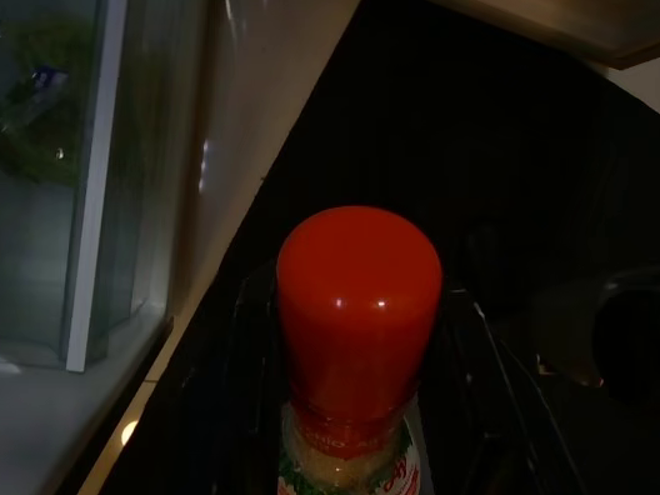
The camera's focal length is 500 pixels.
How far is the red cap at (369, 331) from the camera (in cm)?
7.5
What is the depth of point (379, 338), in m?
0.070
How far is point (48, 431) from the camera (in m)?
0.264
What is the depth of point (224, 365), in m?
0.071
